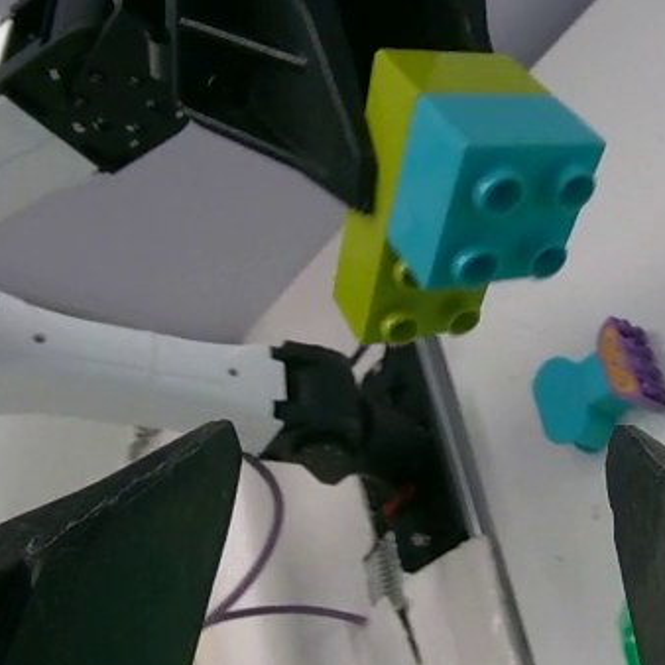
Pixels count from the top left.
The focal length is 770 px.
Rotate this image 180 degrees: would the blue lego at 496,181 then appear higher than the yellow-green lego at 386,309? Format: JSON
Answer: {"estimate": "no"}
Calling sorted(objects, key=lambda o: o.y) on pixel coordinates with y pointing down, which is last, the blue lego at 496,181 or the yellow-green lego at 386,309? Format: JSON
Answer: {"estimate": "the yellow-green lego"}
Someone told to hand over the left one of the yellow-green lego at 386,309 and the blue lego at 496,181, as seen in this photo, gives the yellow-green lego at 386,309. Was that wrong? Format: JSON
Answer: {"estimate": "no"}
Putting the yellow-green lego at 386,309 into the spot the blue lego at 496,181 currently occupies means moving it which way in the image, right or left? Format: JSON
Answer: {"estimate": "right"}
